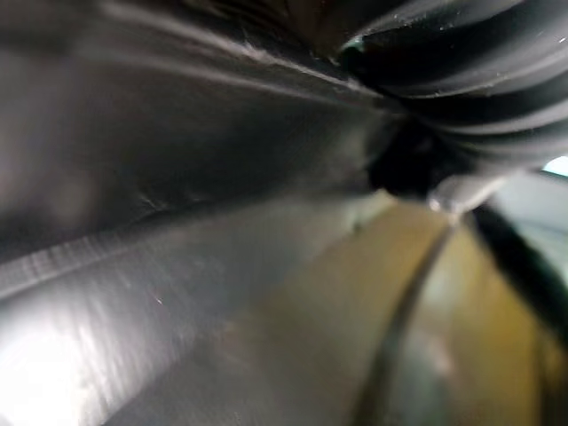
Estimate how far from the lens the point at [242, 119] is. A rough figure will do.
6 centimeters
does the point at [145, 270] sit further than 4 centimeters away from the lens
Answer yes or no.
Yes
I want to know how far the point at [145, 270] is from the point at [50, 327]. A rough figure will do.
2 centimeters
